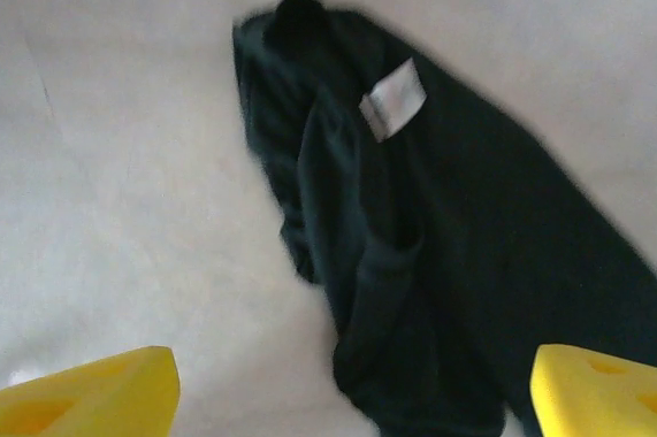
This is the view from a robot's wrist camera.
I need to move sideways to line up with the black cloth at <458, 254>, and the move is 3.0 inches right.
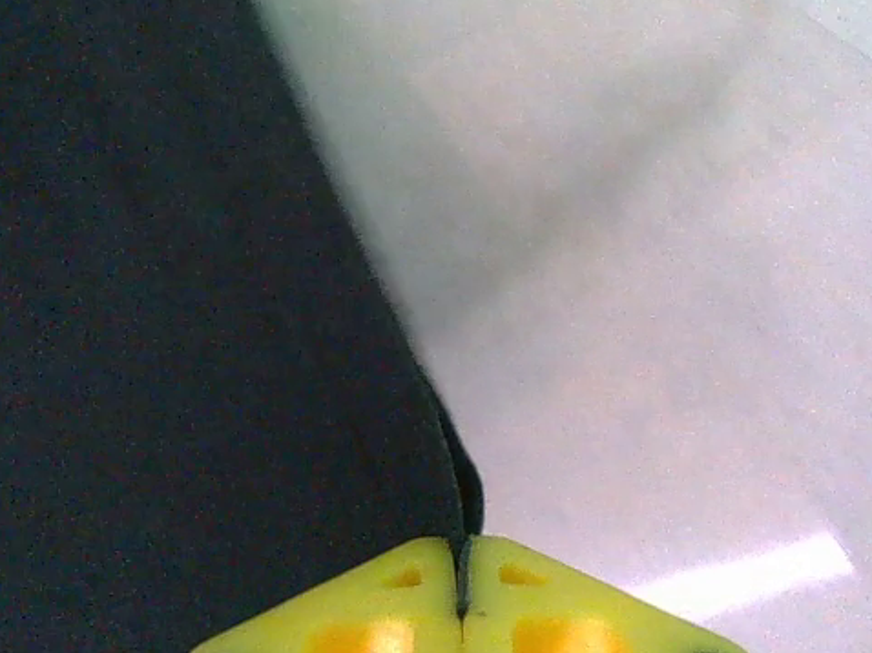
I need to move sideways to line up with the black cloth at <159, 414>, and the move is 2.7 inches left.
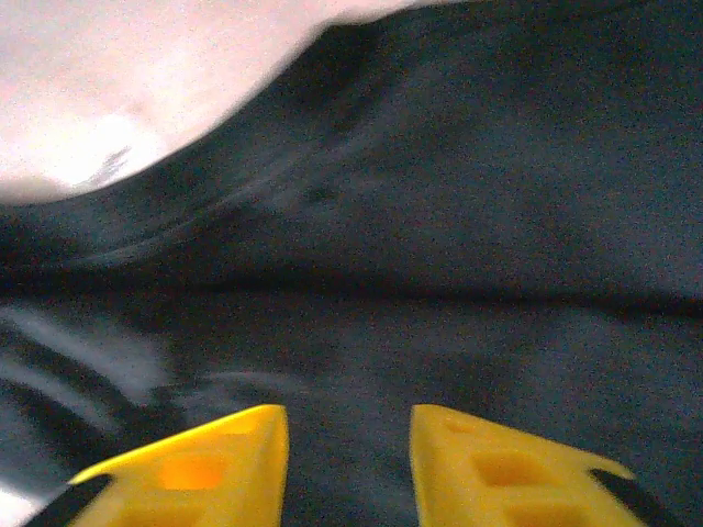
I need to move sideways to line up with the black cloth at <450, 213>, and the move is 1.3 inches right.
